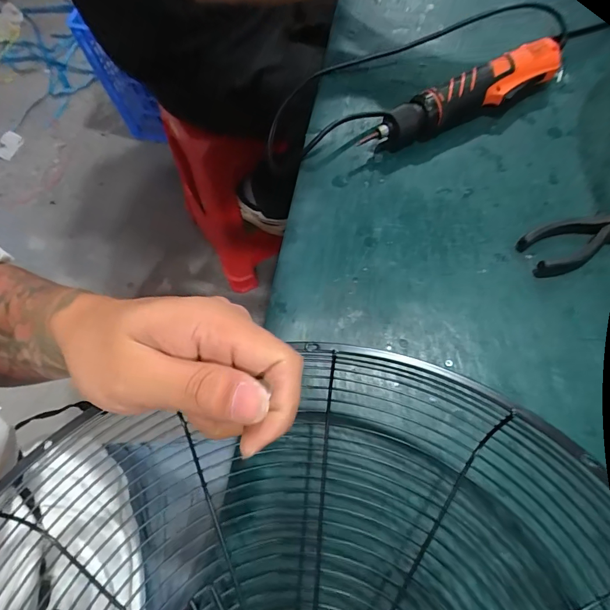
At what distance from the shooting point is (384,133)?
449 mm

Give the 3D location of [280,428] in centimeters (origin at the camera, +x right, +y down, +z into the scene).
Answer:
(-1.1, 5.6, 18.3)

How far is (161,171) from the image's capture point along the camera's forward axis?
1.557 m

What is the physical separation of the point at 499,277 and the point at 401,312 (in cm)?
10.4

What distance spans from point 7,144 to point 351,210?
6.241 ft

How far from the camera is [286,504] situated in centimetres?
31.2

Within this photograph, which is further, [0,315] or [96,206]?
[96,206]

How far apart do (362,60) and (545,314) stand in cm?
38.6

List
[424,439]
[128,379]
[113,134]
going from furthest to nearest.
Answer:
[113,134], [424,439], [128,379]

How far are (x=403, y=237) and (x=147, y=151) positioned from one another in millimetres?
1398

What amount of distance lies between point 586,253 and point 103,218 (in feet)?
6.207

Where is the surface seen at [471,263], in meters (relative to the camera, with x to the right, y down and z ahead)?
(0.164, -0.040, 0.398)

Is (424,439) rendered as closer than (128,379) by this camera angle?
No

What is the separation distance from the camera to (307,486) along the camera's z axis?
12.46 inches

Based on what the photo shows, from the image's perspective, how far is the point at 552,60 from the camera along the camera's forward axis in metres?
0.481

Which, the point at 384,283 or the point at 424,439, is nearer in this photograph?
the point at 424,439

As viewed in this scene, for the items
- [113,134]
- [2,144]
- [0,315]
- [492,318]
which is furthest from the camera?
[2,144]

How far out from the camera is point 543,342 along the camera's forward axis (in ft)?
1.198

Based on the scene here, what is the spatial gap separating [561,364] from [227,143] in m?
0.684

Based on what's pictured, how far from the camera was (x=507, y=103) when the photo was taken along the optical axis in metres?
0.474

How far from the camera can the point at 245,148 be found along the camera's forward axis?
2.600ft

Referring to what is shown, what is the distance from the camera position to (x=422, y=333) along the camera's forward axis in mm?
367

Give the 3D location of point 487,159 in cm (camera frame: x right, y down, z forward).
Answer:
(20.3, -16.2, 45.0)
